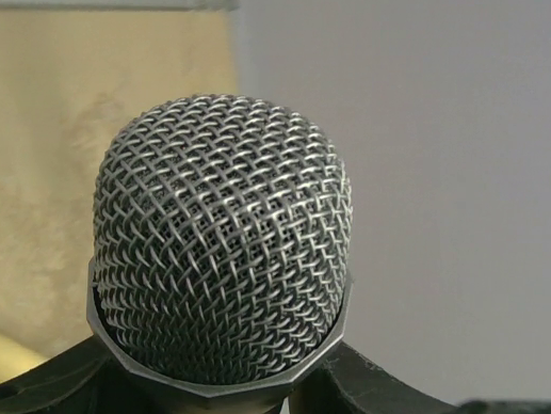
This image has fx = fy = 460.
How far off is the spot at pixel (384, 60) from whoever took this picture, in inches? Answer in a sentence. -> From the lens, the spot at pixel (384, 60) is about 19.7 in away.
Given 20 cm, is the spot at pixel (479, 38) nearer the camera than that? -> Nope.
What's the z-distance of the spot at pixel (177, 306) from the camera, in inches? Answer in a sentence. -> From the lens, the spot at pixel (177, 306) is about 2.9 in away.
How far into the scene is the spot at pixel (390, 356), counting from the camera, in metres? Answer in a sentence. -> The spot at pixel (390, 356) has a depth from the camera of 0.608 m.
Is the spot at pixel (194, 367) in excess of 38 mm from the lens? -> Yep.
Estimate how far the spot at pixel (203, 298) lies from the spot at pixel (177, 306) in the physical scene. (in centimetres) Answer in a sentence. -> The 3D distance between the spot at pixel (177, 306) and the spot at pixel (203, 298) comes to 0.5 cm.
